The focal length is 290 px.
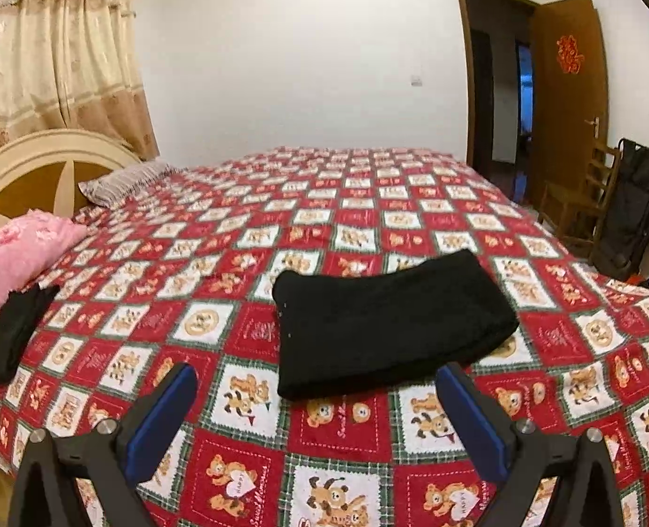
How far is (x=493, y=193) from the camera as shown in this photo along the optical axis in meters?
0.737

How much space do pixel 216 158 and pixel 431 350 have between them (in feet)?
7.479

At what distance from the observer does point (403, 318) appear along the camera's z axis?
0.303m

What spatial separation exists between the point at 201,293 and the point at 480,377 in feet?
1.324

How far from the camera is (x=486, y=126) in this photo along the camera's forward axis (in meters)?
3.171

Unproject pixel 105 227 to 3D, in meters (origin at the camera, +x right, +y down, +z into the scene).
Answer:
(-0.775, -0.144, 0.803)

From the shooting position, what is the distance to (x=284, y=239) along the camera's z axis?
1.779 ft

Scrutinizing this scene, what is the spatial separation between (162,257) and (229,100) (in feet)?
6.045

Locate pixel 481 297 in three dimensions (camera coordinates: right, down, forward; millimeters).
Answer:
(185, 38, 301)

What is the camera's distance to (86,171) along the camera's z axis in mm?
1163

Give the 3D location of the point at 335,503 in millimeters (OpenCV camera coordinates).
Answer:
(10, 188, 169)

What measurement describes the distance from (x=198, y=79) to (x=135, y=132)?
649 mm

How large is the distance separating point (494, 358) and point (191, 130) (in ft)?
7.913

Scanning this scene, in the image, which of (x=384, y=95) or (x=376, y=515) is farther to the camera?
(x=384, y=95)

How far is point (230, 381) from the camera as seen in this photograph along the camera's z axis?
10.96 inches

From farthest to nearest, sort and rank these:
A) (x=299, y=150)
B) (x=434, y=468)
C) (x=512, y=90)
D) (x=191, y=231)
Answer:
(x=512, y=90) > (x=299, y=150) > (x=191, y=231) > (x=434, y=468)

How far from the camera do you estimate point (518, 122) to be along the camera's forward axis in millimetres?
3097

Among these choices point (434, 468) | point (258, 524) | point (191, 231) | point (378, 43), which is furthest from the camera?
point (378, 43)

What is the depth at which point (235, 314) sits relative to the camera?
14.68 inches

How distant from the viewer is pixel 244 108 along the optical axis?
6.278 feet

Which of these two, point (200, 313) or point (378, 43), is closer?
point (200, 313)

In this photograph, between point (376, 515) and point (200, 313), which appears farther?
point (200, 313)

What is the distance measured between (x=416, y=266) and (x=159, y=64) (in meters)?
2.479
